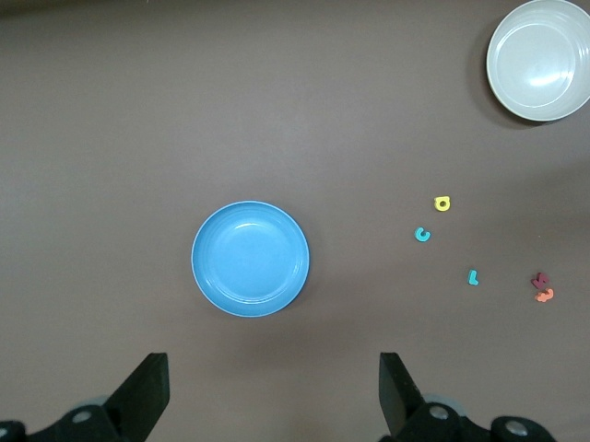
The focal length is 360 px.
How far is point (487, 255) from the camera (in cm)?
63.3
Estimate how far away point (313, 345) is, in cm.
63.9
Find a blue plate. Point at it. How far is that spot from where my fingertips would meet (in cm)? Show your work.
Where the fingertips would meet: pixel (275, 359), depth: about 16.4 cm
Blue plate: pixel (250, 259), depth: about 61.9 cm
Ahead = object depth - fingertip depth = 61.9 - 16.4 = 45.5 cm
Right of the fingertips: about -7.2 cm
Down from the fingertips: about -0.3 cm
Total distance = sqrt(ahead^2 + right^2 + down^2) = sqrt(45.5^2 + (-7.2)^2 + (-0.3)^2) = 46.1 cm
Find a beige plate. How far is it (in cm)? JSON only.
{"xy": [539, 60], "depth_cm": 60.2}
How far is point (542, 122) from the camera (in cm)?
61.5
